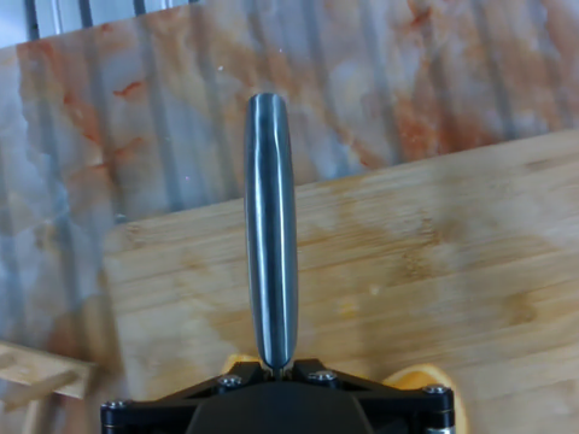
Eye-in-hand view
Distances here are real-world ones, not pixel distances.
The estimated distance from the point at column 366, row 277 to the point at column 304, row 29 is 181 millimetres.
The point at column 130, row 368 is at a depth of 345 millimetres.
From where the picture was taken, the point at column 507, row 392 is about 344 millimetres away.
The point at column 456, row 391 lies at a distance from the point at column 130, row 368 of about 207 millimetres.
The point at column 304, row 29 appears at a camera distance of 391 millimetres.
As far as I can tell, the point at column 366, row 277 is 353 millimetres from the camera.
